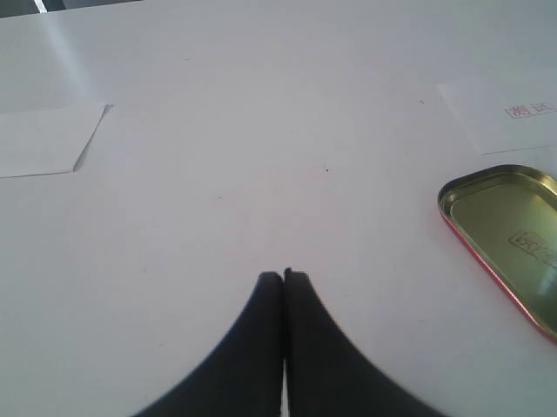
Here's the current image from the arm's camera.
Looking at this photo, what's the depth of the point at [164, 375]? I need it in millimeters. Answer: Approximately 234 mm.
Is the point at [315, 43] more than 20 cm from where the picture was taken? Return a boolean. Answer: true
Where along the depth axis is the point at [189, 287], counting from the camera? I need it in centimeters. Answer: The depth is 27.4 cm.
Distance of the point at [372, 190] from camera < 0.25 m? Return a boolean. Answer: false
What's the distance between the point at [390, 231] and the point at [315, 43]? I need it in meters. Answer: Roughly 0.311 m in a straight line.
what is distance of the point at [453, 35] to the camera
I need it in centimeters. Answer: 49.2 cm or so.
